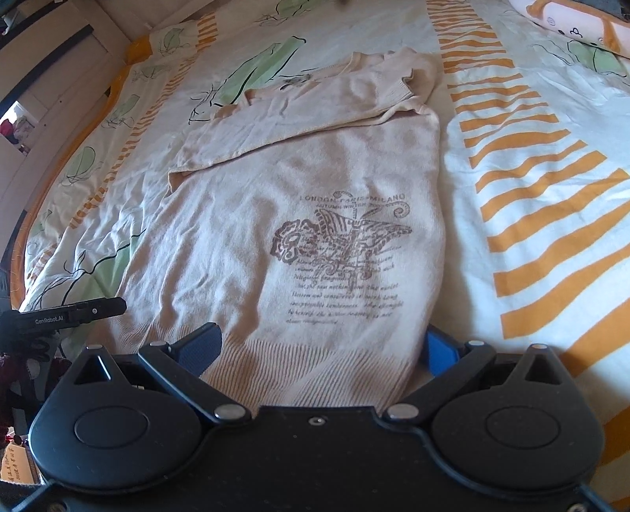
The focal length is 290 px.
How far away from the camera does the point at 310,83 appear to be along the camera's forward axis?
36.2 centimetres

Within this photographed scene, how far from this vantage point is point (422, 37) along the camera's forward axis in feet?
1.17

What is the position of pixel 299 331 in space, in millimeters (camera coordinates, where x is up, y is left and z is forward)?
(-50, 13, 196)

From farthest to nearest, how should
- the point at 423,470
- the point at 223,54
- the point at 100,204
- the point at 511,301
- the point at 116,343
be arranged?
the point at 223,54 > the point at 100,204 > the point at 116,343 > the point at 511,301 > the point at 423,470

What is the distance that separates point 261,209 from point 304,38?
497 millimetres

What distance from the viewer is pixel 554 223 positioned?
125mm

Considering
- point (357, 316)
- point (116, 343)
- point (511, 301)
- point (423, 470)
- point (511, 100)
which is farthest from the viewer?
point (116, 343)

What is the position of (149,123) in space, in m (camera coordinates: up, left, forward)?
(0.394, 0.496, 0.692)

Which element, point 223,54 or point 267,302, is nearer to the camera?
point 267,302

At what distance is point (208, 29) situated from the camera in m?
0.87

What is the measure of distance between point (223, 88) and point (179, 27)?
2.694ft

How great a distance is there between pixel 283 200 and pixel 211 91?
52.2cm

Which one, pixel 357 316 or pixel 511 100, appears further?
pixel 511 100

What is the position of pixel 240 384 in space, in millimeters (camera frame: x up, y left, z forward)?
(-90, 55, 189)

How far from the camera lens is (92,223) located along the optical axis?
49.6 cm

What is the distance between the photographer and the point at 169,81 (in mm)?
816

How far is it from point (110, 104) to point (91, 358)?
1.32m

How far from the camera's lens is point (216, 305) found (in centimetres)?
23.9

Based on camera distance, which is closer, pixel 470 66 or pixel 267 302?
pixel 267 302

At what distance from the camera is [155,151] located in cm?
53.9

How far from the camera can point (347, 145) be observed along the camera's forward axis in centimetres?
28.1

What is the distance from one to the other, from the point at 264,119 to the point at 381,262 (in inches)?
11.12

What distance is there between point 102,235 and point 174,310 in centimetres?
34.8
